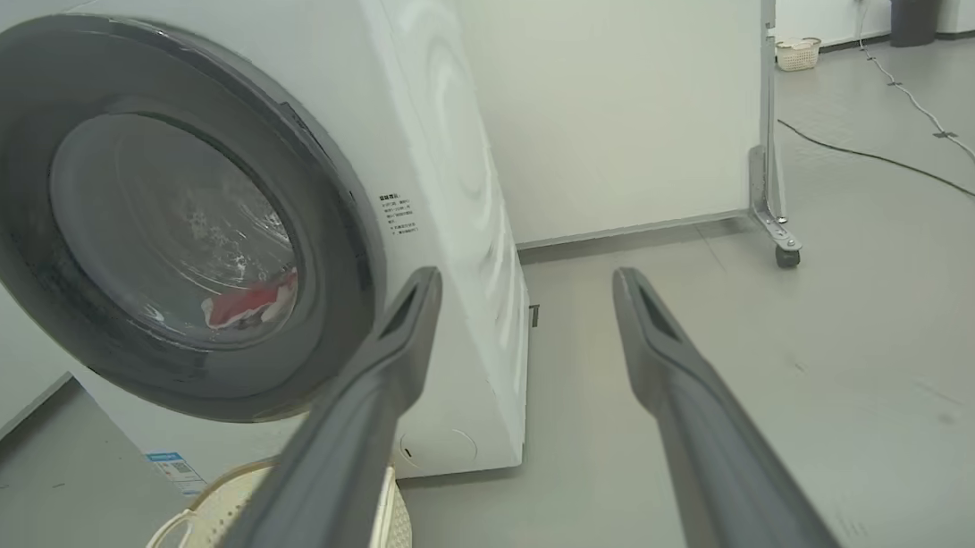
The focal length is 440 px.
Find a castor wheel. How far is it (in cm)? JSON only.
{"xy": [785, 257], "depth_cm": 97.9}
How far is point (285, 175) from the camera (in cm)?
41.9
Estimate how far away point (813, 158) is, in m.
1.466
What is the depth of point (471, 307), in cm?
54.2
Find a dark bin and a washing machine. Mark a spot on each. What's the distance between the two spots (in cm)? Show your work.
Dark bin: pixel (916, 4), depth: about 224.8 cm
Washing machine: pixel (261, 37), depth: about 38.4 cm
Gap across the image: about 268.5 cm
Depth gap = 224.8 - 38.4 = 186.4 cm
Distance = sqrt(gap across the image^2 + depth gap^2) = sqrt(268.5^2 + 186.4^2) = 326.9 cm
